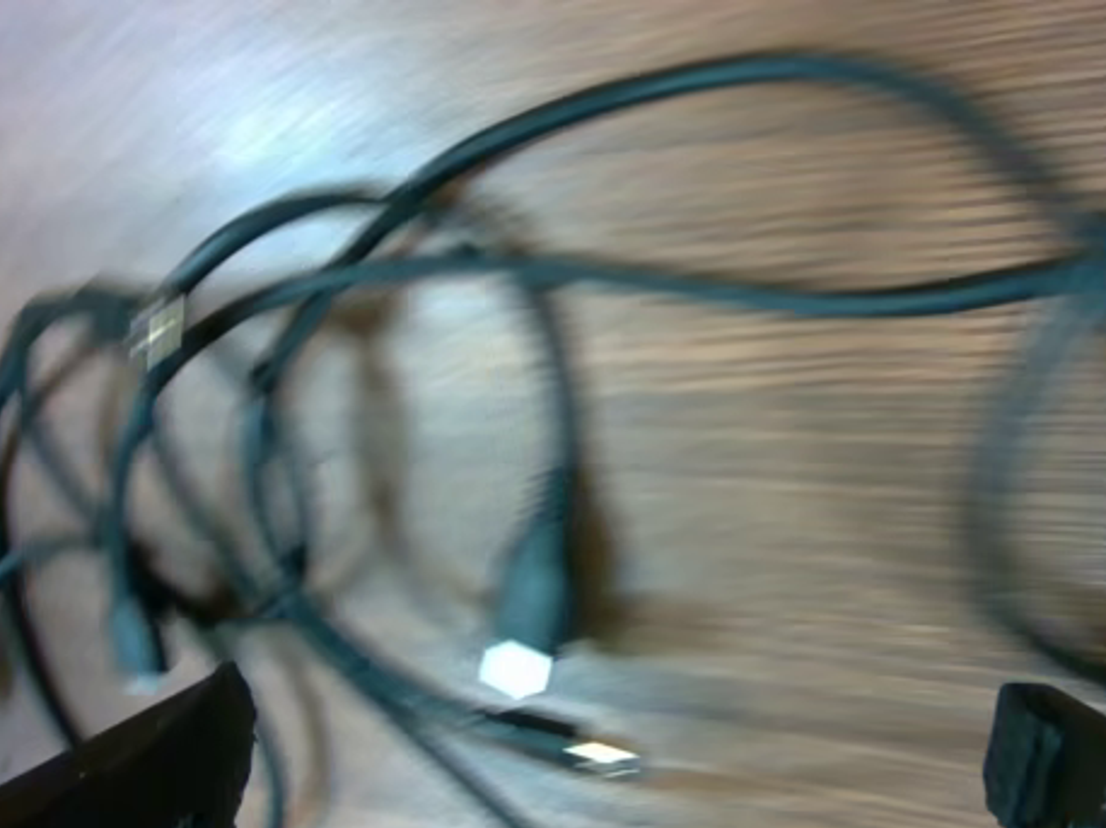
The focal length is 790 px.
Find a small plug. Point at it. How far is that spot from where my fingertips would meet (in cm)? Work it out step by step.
Where the fingertips would meet: pixel (630, 719), depth ≈ 9.5 cm
Small plug: pixel (546, 737), depth ≈ 21.2 cm
Ahead = object depth − fingertip depth = 21.2 − 9.5 = 11.7 cm
Right of the fingertips ≈ -2.3 cm
Down from the fingertips ≈ 4.8 cm
Total distance = √(ahead² + right² + down²) = √(11.7² + (-2.3)² + 4.8²) = 12.9 cm
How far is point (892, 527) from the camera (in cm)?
17.1
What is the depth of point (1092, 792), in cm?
7.8
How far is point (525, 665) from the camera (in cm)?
20.4
